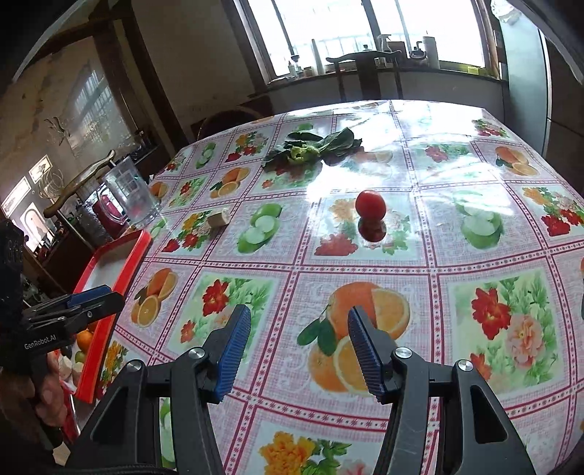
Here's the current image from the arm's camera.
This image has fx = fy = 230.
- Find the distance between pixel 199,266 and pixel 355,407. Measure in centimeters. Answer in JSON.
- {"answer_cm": 22.5}
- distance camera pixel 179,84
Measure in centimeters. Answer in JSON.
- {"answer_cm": 124.6}
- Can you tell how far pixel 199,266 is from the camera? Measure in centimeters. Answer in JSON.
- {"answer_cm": 25.5}
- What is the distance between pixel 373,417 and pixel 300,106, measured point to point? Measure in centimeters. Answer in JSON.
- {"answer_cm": 168.4}
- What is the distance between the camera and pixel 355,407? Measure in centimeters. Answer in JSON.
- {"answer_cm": 11.6}
